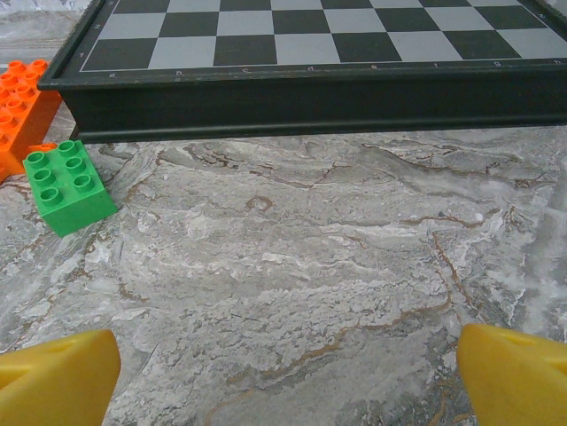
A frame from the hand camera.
Q: Distance between end-effector fingertips and the green brick @ column 66, row 185?
A: 6.0 inches
Q: Distance between end-effector fingertips and the orange brick @ column 22, row 106?
A: 9.1 inches
Q: Distance between end-effector fingertips and the checkerboard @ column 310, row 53?
A: 7.5 inches
